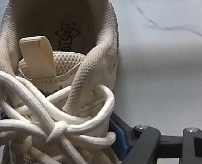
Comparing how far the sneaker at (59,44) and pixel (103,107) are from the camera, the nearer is pixel (103,107).
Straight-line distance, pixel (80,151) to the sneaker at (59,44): 8 centimetres.
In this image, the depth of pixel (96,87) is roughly 11 centimetres.
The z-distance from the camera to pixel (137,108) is 23 centimetres.
